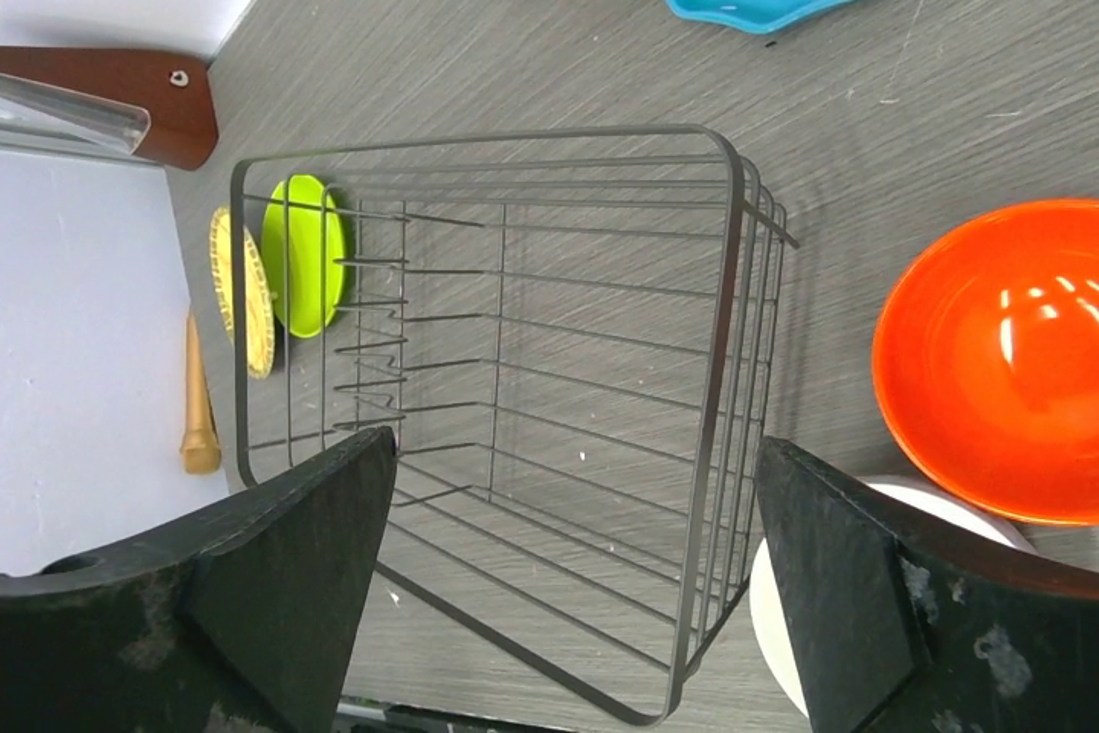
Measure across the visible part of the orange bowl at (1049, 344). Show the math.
Actual size ≈ 11.0 cm
Opposite edges: (1049, 200), (1049, 523)
Size in pixels = 523 - 200 = 323 px
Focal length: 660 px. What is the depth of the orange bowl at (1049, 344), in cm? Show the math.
Distance from the camera = focal length * actual size / size in pixels = 660 * 11.0 / 323 = 22.5 cm
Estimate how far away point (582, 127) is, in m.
0.41
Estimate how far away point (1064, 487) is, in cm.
23.4
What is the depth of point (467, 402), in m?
0.49
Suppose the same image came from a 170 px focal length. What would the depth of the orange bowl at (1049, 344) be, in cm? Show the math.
Distance from the camera = focal length * actual size / size in pixels = 170 * 11.0 / 323 = 5.8 cm
